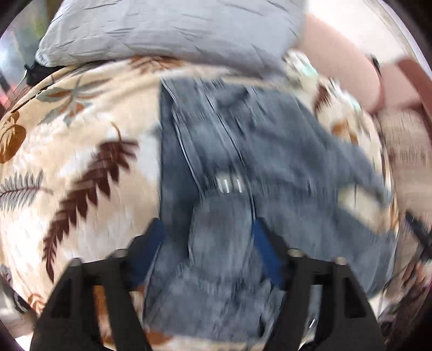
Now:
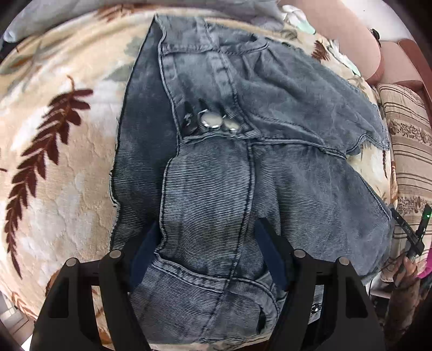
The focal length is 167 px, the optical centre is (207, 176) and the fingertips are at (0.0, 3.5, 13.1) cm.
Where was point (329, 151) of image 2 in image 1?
[320, 193]
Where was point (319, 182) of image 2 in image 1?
[310, 221]
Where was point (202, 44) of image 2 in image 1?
[206, 110]
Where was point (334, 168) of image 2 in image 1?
[324, 209]
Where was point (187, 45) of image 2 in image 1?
[195, 112]
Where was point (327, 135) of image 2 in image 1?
[317, 180]
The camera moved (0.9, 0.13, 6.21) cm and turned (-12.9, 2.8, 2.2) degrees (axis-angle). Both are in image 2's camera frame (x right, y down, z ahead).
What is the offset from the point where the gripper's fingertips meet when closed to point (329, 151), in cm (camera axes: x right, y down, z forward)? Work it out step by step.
Same point in image 1: (320, 193)
Lens distortion: too large to triangulate
Depth by eye ≈ 15.7 cm
Right of the camera ≈ 14.5 cm
Down from the camera ≈ -2.9 cm
From the fingertips = (right, down, depth) − fingertips = (14.5, -2.9, 15.7) − (0.0, 3.5, 13.1) = (14.5, -6.4, 2.6) cm
Between the fingers? no
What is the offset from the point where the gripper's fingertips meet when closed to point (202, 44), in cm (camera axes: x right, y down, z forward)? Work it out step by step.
Same point in image 1: (206, 110)
Lens distortion: too large to triangulate
Depth by eye ≈ 14.1 cm
Right of the camera ≈ -0.6 cm
Down from the camera ≈ -14.6 cm
From the fingertips = (right, down, depth) − fingertips = (-0.6, -14.6, 14.1) − (0.0, 3.5, 13.1) = (-0.6, -18.1, 1.0) cm
Between the fingers? no
